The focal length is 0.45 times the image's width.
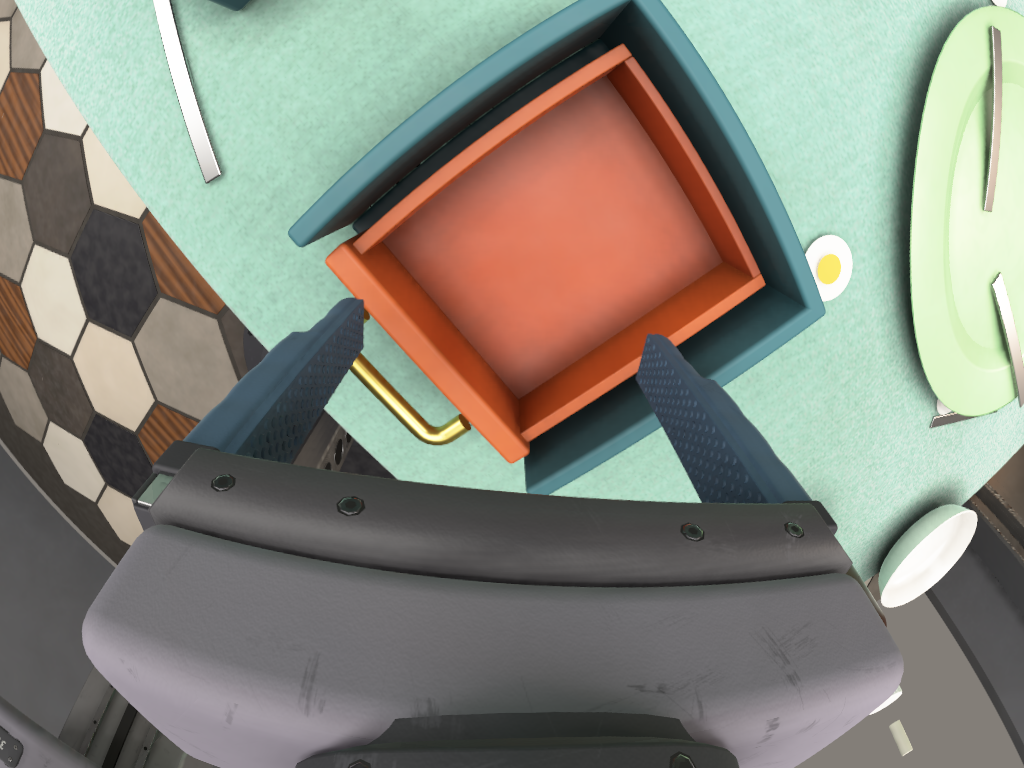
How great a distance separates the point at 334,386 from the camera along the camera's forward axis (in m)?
0.17

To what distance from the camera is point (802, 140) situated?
247 millimetres

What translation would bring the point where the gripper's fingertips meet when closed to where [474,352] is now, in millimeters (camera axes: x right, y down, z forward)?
(-21, 0, 85)

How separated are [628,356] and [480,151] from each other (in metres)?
0.14

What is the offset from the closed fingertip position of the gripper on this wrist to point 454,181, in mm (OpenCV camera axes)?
(-30, -95, 40)

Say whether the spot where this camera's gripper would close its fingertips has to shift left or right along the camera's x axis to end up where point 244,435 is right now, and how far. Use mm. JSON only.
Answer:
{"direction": "left", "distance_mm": 61}

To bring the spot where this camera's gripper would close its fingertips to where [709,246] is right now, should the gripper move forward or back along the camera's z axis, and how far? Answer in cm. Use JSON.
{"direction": "forward", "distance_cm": 5.8}

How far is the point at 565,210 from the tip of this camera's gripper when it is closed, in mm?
100

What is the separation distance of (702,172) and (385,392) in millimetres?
213

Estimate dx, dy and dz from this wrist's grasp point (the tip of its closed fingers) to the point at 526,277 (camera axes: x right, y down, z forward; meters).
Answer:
(0.012, -0.044, 0.067)

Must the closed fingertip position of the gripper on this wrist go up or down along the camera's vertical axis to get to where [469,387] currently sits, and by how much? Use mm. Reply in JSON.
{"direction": "down", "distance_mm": 22}

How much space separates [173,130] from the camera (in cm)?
23.3

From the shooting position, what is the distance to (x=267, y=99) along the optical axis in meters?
0.23

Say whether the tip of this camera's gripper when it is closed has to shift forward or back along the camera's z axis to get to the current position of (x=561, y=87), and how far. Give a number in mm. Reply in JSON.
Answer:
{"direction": "back", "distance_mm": 19}

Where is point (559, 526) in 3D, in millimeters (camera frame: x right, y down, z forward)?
(8, 23, 73)

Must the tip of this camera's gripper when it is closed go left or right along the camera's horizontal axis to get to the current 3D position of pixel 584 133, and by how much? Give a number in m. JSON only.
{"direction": "right", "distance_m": 0.044}

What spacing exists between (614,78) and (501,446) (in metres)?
0.22

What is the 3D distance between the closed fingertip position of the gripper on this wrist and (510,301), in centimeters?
8.0

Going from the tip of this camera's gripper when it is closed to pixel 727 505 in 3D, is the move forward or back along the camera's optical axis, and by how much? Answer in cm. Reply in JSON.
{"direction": "back", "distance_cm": 12.5}

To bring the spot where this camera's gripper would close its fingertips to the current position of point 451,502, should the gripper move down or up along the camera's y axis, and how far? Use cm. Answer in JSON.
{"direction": "down", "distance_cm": 4.0}
